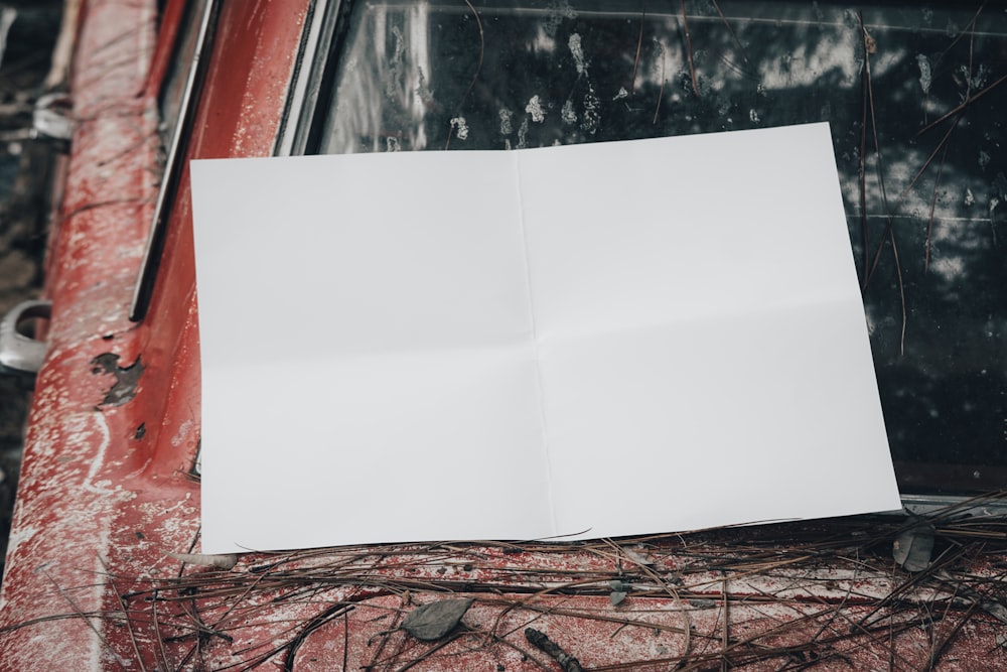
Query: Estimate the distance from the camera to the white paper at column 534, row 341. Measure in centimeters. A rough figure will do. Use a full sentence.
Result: From the look of it, the white paper at column 534, row 341 is 80cm from the camera.
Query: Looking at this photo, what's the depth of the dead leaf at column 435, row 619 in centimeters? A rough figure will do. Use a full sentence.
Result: Seen from the camera, the dead leaf at column 435, row 619 lies at a depth of 71cm.
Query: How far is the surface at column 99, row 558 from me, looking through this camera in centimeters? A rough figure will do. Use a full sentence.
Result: The distance between the camera and the surface at column 99, row 558 comes out to 75cm.
